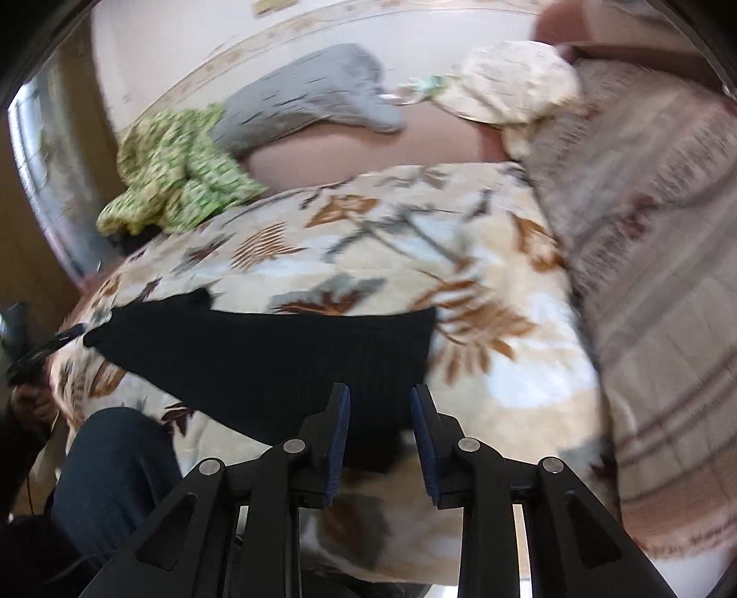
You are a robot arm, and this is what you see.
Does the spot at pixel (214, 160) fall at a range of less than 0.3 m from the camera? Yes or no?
no
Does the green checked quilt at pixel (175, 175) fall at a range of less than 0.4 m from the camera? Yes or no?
no
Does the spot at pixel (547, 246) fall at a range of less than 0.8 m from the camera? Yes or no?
yes
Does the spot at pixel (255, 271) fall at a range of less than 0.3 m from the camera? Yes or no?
no
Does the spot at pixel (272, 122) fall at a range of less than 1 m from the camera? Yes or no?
yes
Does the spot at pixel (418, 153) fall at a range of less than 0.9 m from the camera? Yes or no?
yes
